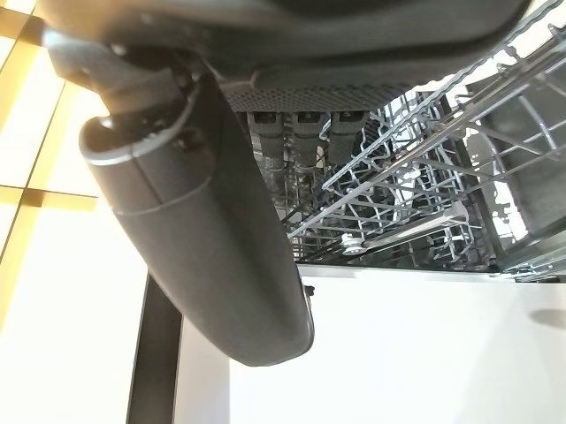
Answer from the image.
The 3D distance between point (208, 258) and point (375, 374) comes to 0.27 metres.
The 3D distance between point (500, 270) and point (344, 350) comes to 0.36 metres.
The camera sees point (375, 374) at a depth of 0.26 metres.
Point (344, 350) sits 0.26 metres from the camera.
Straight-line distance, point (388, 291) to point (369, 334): 0.06 metres.
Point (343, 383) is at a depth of 0.24 metres.
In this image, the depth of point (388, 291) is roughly 0.32 metres.
